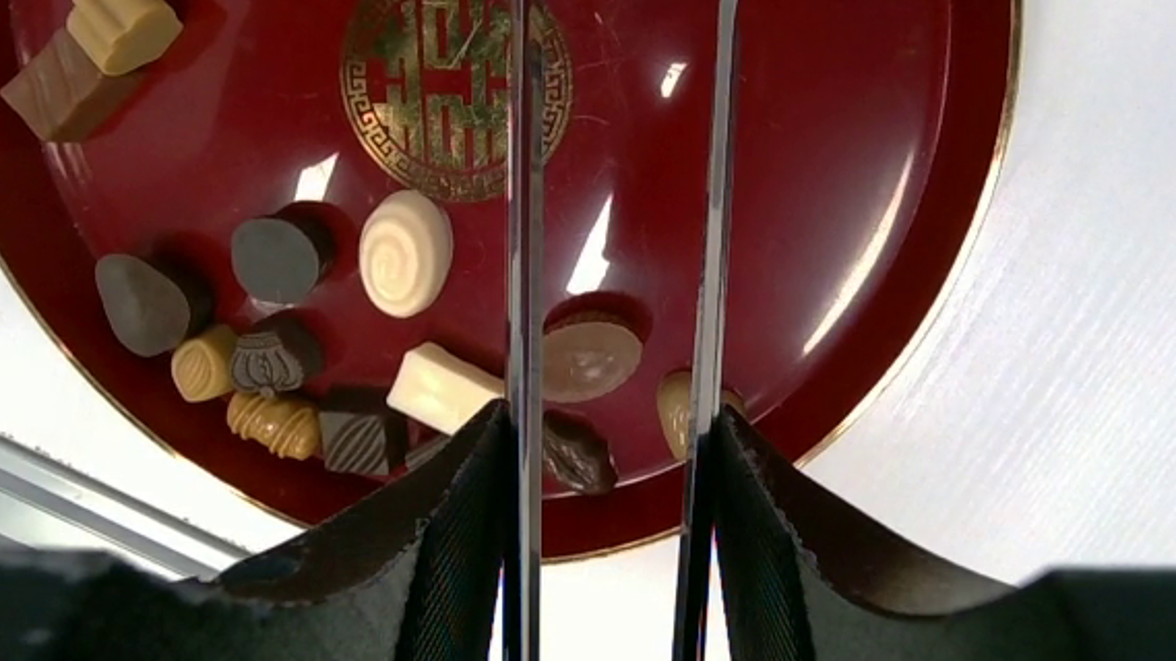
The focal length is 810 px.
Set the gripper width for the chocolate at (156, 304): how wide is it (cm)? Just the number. 3.1
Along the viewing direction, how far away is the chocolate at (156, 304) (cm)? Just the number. 25.1
